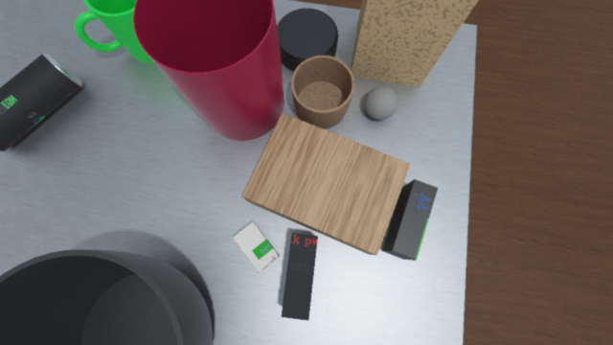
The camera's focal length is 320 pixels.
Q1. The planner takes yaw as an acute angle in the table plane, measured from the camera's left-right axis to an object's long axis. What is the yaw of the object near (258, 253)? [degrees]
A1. 51 degrees

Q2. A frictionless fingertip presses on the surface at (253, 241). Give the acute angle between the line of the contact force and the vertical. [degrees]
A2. 0 degrees

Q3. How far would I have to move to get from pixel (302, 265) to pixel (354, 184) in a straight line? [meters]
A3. 0.105 m

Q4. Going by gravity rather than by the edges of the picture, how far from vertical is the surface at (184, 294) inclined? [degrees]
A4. 3 degrees

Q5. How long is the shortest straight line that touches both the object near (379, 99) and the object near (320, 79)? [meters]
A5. 0.018 m

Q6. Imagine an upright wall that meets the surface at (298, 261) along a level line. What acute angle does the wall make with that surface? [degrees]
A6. 90 degrees

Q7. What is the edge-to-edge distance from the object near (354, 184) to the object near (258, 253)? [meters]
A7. 0.020 m

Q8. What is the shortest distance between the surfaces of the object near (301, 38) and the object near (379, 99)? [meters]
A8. 0.071 m

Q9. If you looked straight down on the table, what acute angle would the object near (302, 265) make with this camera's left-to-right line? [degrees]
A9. 83 degrees

